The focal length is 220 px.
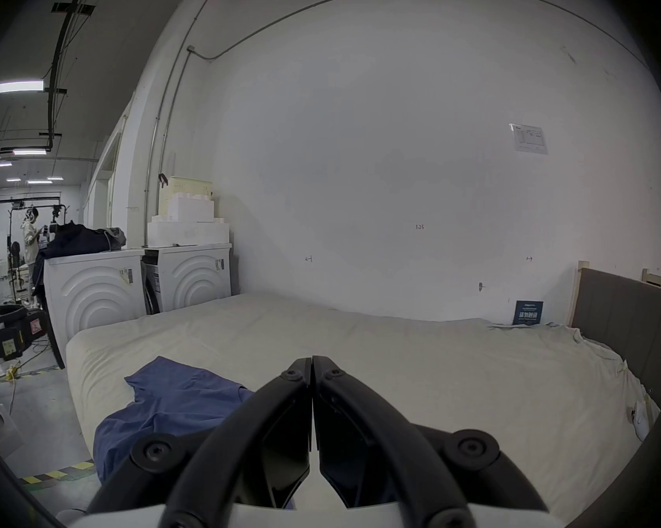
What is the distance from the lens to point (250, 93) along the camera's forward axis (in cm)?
144.5

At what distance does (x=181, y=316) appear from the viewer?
889 mm

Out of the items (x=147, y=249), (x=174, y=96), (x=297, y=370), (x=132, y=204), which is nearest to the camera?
(x=297, y=370)

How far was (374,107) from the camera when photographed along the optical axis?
1.07 metres

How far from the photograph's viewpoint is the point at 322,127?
1.22 metres

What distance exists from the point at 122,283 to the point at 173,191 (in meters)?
0.76

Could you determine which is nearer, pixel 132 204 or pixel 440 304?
pixel 440 304

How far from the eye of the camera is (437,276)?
105.0cm

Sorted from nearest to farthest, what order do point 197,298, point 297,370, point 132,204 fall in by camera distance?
point 297,370 < point 197,298 < point 132,204

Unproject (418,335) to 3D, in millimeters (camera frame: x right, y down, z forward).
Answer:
(360, 291, 834)

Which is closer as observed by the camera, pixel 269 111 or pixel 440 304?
pixel 440 304

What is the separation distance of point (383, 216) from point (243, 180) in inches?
42.95

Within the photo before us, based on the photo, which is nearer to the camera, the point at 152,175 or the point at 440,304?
the point at 440,304

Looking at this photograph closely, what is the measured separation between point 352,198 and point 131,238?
1.85m

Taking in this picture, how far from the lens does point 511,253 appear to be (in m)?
0.88

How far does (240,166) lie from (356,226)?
3.481 feet

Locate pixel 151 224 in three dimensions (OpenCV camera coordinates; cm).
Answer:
(-105.0, -23.2, 101.5)

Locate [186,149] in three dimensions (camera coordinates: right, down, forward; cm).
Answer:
(-146.7, -119.2, 177.5)

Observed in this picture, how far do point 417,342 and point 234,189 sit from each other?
1.62 metres

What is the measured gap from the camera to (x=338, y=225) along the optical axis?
125.2cm

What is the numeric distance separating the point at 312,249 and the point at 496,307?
1.09 meters

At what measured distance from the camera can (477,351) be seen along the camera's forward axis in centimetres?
64.7

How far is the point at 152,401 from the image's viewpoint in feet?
1.15
